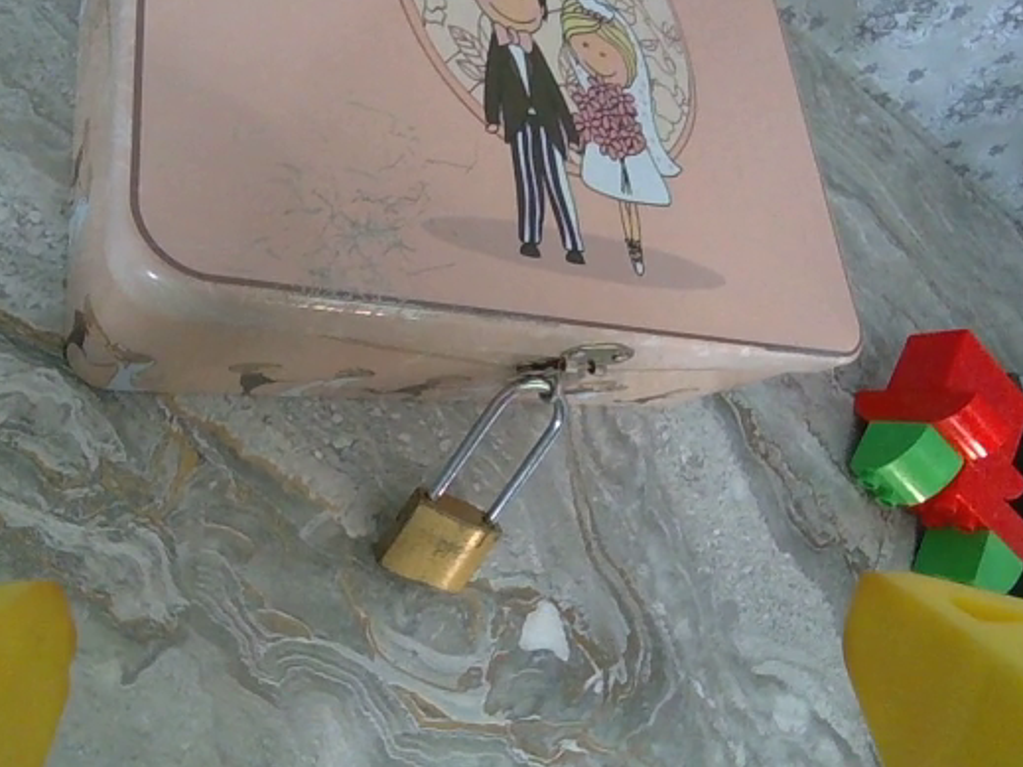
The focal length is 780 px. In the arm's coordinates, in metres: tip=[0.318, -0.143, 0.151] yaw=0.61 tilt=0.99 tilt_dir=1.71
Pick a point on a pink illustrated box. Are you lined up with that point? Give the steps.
Pink illustrated box: at (393, 93)
Spot straight below the gripper: (151, 635)
Error right in the image ≈ 0.015 m
Error up in the image ≈ 0.118 m
Image right, in the arm's axes = (cos(yaw), sin(yaw)) = (cos(0.61), sin(0.61)) = (0.820, 0.573)
Image up, in the arm's axes = (-sin(yaw), cos(yaw)) = (-0.573, 0.820)
Move = error right × image right + error up × image up = 0.015 × (0.820, 0.573) + 0.118 × (-0.573, 0.820) = (-0.055, 0.105) m
Goal = tip + move = (0.318, -0.143) + (-0.055, 0.105) = (0.263, -0.038) m
Distance to move = √((-0.055)² + 0.105²) = 0.119 m
Lined up (within 0.02 m)? 0.119 ≥ 0.02, so no
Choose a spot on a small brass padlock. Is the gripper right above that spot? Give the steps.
Small brass padlock: at (440, 539)
Spot straight below the gripper: (151, 635)
Error right in the image ≈ 0.073 m
Error up in the image ≈ 0.028 m
Image right, in the arm's axes = (cos(yaw), sin(yaw)) = (cos(0.61), sin(0.61)) = (0.820, 0.573)
Image up, in the arm's axes = (-sin(yaw), cos(yaw)) = (-0.573, 0.820)
Move = error right × image right + error up × image up = 0.073 × (0.820, 0.573) + 0.028 × (-0.573, 0.820) = (0.044, 0.065) m
Goal = tip + move = (0.318, -0.143) + (0.044, 0.065) = (0.362, -0.078) m
Distance to move = √(0.044² + 0.065²) = 0.078 m
Lined up (within 0.02 m)? 0.078 ≥ 0.02, so no
